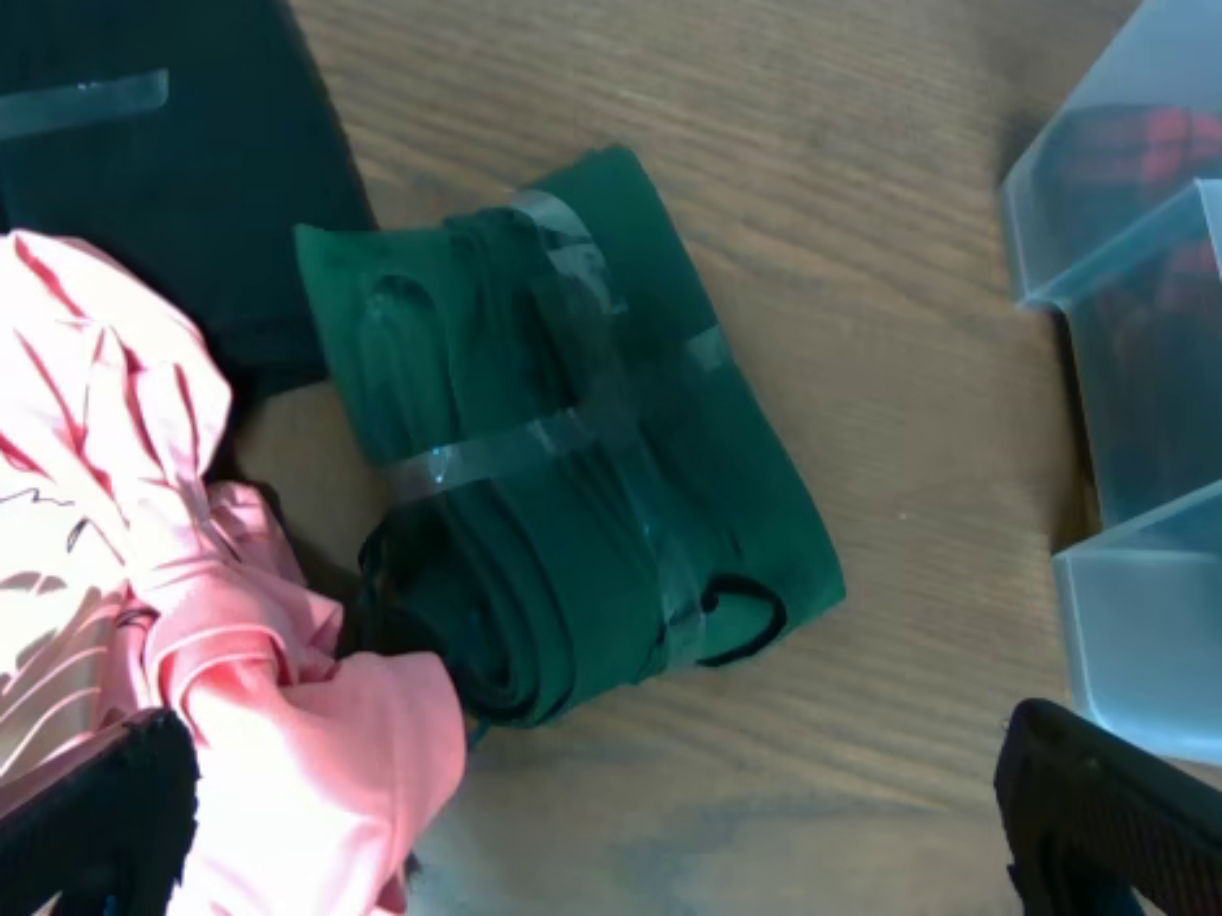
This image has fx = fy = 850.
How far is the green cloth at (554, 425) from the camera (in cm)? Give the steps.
Actual size ≈ 14.5 cm
Edge pixels: (500, 212), (620, 684)
Size in the image = √((620 − 500)² + (684 − 212)²) = 487 px
Depth = focal length × actual size ÷ size in the image = 850 × 14.5 ÷ 487 = 25.3 cm
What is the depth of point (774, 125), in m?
0.353
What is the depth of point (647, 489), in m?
0.252
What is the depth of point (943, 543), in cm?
30.8
